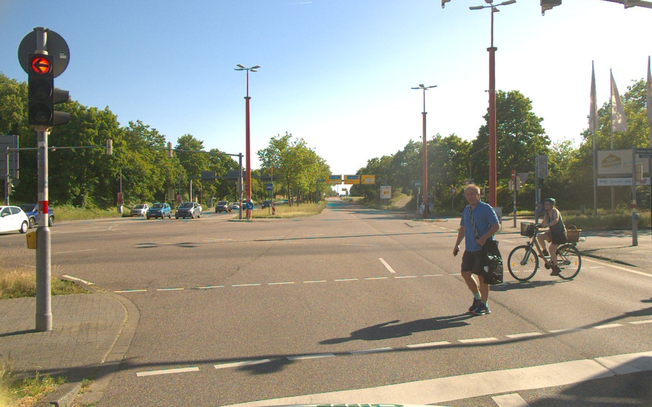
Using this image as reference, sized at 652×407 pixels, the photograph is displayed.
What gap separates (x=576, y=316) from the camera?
7.65 metres

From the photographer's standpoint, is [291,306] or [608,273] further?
[608,273]

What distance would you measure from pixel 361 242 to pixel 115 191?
214ft

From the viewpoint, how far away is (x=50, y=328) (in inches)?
261

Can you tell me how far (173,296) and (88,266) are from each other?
5.02 metres

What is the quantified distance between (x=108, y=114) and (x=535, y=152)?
50.0 m

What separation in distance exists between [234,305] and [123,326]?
6.09ft

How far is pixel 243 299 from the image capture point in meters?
8.90

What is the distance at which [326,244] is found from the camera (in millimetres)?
19883

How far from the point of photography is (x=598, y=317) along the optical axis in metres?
7.54

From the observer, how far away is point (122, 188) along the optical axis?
73.5 metres

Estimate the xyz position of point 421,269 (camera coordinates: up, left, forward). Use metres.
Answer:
(-1.57, -2.14, 12.92)

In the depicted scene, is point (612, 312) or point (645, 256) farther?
point (645, 256)

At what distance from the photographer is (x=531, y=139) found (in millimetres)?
63618

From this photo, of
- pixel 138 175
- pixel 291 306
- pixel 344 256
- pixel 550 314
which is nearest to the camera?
pixel 550 314

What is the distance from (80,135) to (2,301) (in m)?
59.6

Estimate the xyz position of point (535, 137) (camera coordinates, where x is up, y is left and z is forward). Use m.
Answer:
(7.46, -25.59, 68.75)

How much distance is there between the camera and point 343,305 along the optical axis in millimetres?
8415

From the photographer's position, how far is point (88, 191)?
221 feet

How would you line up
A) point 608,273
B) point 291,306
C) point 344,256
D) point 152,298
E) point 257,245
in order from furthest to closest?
1. point 257,245
2. point 344,256
3. point 608,273
4. point 152,298
5. point 291,306

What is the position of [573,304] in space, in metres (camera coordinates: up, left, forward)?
(-1.55, -3.77, 8.56)

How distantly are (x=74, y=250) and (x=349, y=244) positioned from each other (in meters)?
9.25

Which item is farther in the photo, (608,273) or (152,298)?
(608,273)
